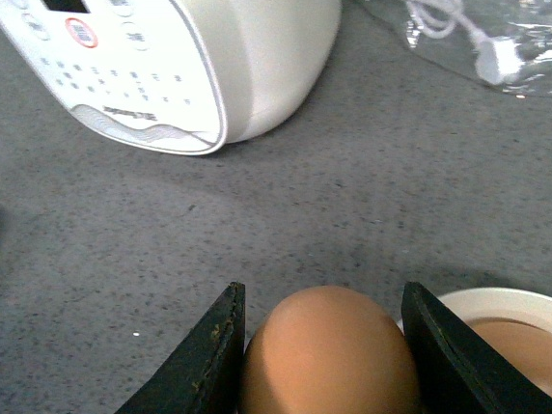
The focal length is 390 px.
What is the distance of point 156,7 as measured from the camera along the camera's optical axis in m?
0.181

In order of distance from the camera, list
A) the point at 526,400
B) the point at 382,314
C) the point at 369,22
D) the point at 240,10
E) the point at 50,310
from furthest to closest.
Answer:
the point at 369,22
the point at 50,310
the point at 240,10
the point at 382,314
the point at 526,400

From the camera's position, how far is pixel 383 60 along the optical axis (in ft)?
1.100

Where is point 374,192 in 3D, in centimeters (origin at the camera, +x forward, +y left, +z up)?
(25.7, -6.7, 1.0)

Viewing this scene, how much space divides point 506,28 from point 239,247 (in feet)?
0.845

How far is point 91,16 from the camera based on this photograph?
0.199 m

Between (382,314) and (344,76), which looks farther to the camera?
(344,76)

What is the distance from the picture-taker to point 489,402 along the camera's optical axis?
6.1 cm

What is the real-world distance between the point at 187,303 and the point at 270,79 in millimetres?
148

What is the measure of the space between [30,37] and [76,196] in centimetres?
11.8

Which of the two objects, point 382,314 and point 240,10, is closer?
point 382,314

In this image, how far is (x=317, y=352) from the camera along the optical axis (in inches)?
2.98

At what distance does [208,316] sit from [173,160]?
243mm

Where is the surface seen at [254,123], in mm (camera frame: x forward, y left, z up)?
(260, 15, 57)

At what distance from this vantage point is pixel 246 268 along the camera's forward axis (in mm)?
242

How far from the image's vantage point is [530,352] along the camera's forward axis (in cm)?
15.0

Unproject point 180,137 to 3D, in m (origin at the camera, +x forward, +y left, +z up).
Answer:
(0.260, 0.064, 0.047)

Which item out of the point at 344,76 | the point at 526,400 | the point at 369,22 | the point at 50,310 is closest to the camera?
the point at 526,400

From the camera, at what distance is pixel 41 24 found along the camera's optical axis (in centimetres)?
22.0

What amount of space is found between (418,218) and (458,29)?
18.5 cm

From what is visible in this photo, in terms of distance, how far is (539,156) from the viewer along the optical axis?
25.2cm

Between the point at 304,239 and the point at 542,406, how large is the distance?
188mm

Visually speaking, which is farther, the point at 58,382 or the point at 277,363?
the point at 58,382
